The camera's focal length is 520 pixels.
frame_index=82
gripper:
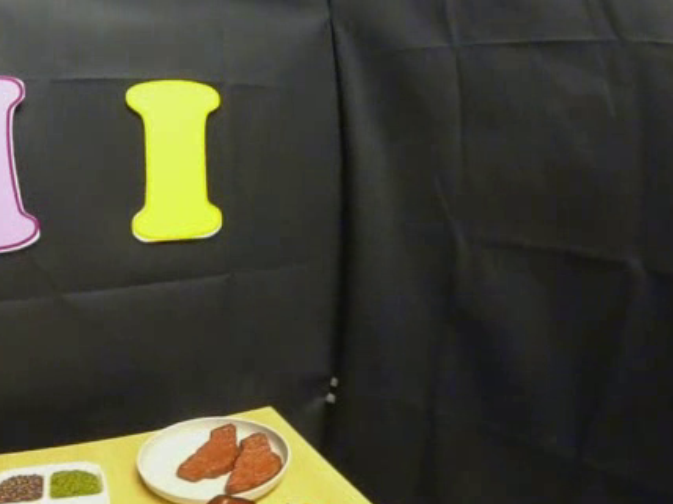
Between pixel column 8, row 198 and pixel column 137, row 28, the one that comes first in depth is pixel column 8, row 198.
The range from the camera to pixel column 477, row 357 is 87.0 cm.
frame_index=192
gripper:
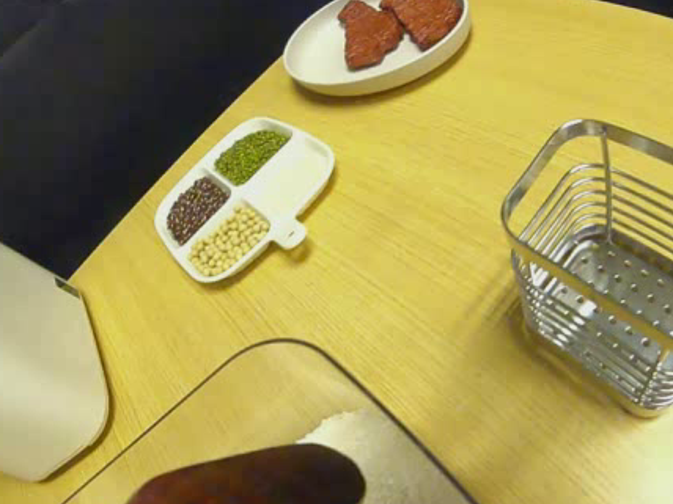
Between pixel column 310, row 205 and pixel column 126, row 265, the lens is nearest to pixel column 310, row 205.
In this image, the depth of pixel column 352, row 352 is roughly 29.9 cm.
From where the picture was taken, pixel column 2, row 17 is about 42.7 cm away.
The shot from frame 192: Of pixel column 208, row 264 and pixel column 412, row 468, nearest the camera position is pixel column 412, row 468.
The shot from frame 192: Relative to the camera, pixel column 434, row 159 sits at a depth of 36.0 cm.
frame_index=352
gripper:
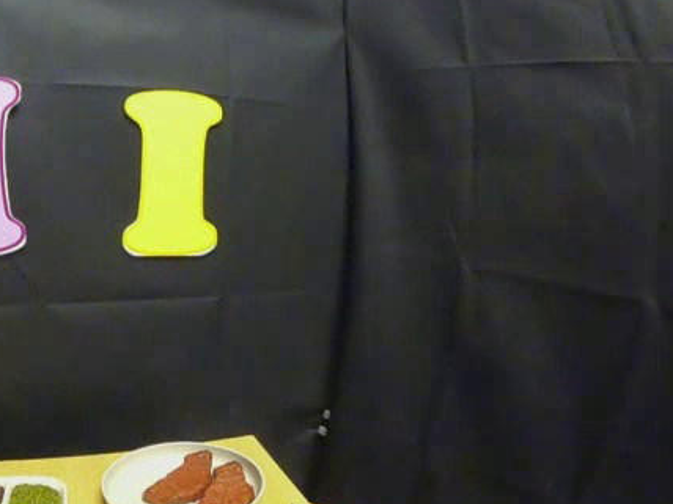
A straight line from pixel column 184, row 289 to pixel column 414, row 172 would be 47.9 cm long.
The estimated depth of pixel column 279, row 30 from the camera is 89.3 cm.
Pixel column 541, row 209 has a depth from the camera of 76.8 cm.
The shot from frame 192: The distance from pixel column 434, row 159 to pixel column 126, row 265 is 31.2 cm.
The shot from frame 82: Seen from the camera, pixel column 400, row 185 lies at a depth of 96.9 cm.
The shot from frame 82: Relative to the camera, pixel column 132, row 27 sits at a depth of 72.5 cm.
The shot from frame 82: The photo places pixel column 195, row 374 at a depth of 84.5 cm.
